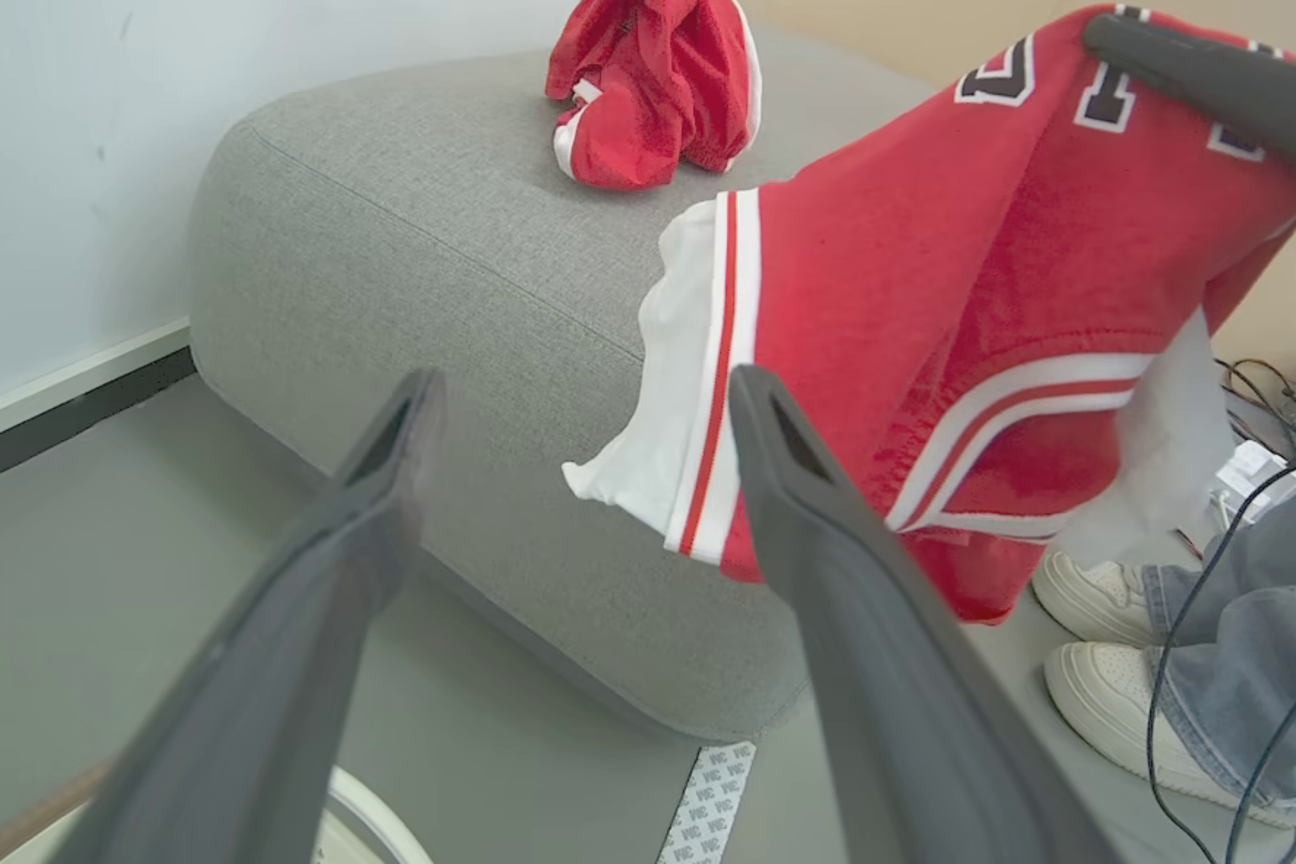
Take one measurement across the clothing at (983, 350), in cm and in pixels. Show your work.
Actual size ≈ 13.9 cm
Opposite edges: (757, 189), (1120, 448)
Apparent size = √((1120 − 757)² + (448 − 189)²) = 446 px
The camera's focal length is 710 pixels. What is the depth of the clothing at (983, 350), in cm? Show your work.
Depth = focal length × actual size ÷ apparent size = 710 × 13.9 ÷ 446 = 22.1 cm
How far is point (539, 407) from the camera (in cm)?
42.6
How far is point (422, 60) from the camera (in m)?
0.81
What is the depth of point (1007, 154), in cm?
20.4
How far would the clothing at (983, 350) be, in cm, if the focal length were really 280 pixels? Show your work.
Depth = focal length × actual size ÷ apparent size = 280 × 13.9 ÷ 446 = 8.7 cm
